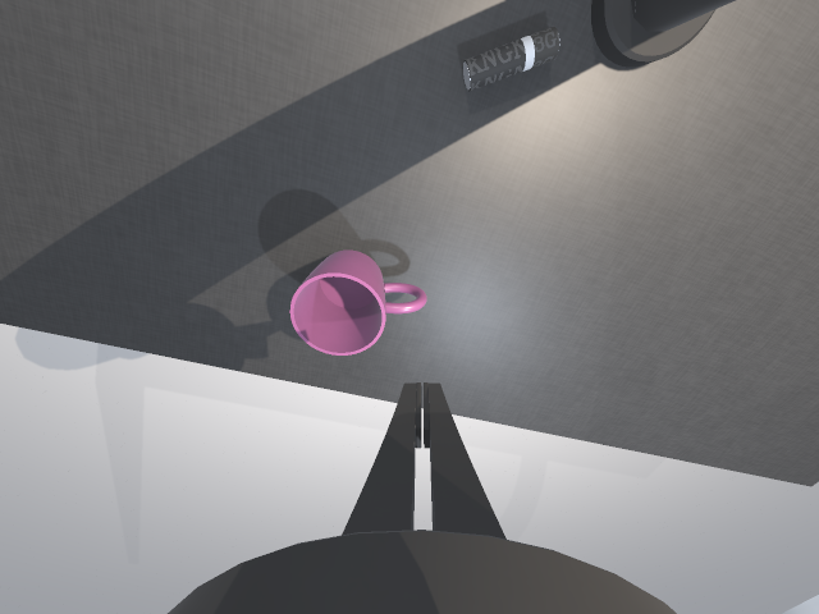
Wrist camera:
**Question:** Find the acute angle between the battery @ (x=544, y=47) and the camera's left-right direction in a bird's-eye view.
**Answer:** About 18 degrees

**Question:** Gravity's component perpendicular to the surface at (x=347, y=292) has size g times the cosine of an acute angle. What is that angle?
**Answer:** About 0 degrees

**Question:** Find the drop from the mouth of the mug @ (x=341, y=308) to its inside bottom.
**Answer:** About 78 millimeters

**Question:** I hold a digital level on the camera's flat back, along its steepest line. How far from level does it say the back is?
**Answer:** About 27 degrees

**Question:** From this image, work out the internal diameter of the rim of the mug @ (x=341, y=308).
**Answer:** About 75 millimeters

